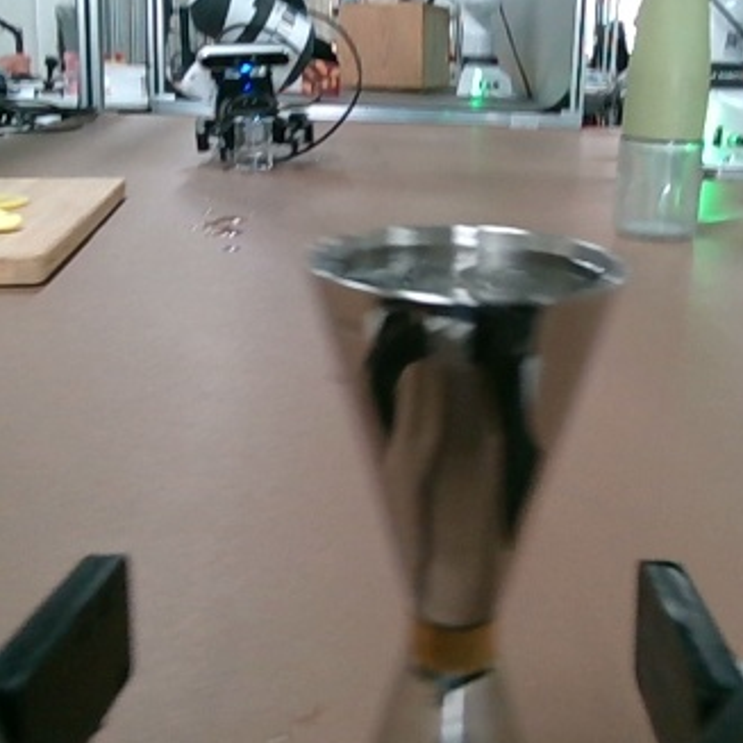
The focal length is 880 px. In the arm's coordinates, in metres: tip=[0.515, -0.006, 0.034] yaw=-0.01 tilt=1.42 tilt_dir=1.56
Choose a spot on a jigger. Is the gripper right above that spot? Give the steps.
Jigger: pixel (466, 326)
Spot straight below the gripper: (386, 576)
Error right in the picture ≈ 0.013 m
Error up in the picture ≈ -0.021 m, after correcting for the viewing angle (in raw pixels, the point is above the landing spot)
Picture right, in the arm's axes = (cos(yaw), sin(yaw)) = (cos(-0.01), sin(-0.01)) = (1.000, -0.010)
Picture up, in the arm's axes = (-sin(yaw), cos(yaw)) = (0.010, 1.000)
Move = error right * picture right + error up * picture up = 0.013 * (1.000, -0.010) + (-0.021) * (0.010, 1.000) = (0.013, -0.021) m
Target = tip + move = (0.515, -0.006) + (0.013, -0.021) = (0.528, -0.027) m
Distance to move = sqrt(0.013^2 + (-0.021)^2) = 0.025 m
Lined up (within 0.02 m)? 0.025 >= 0.02, so no
